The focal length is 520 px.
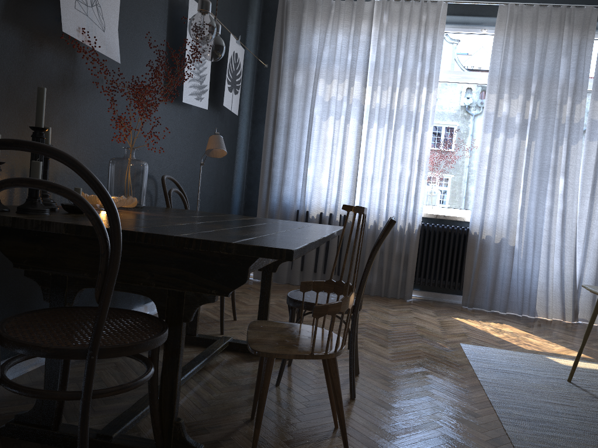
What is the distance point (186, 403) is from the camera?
2.06 m

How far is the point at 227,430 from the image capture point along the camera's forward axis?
6.10 ft

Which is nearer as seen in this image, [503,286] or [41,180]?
[41,180]

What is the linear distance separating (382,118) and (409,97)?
1.02 ft

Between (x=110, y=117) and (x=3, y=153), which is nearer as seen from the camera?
(x=3, y=153)

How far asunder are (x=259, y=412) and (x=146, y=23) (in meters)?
2.32

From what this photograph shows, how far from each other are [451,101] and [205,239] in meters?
4.38

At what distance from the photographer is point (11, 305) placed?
6.98 feet

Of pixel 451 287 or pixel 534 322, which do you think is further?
pixel 451 287

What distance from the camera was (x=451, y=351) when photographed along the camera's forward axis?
3237mm

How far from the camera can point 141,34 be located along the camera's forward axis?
2.92 m

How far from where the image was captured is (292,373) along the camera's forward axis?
2.54 meters

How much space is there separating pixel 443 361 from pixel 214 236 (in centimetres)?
202

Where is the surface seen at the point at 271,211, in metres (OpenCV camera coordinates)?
(-0.27, -0.21, 5.15)

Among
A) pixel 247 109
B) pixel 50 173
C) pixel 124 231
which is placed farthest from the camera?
pixel 247 109

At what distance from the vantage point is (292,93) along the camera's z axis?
5.02 meters

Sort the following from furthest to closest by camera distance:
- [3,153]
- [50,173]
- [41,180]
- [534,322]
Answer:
[534,322] > [50,173] > [3,153] > [41,180]

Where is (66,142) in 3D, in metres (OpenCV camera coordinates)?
(-1.06, -0.41, 2.37)

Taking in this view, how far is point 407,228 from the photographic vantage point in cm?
490

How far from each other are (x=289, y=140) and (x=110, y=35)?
2760 mm

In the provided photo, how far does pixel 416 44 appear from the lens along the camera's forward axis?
4784 millimetres

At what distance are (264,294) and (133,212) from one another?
87 centimetres

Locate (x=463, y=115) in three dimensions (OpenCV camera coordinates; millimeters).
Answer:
(1634, -1155, 5128)
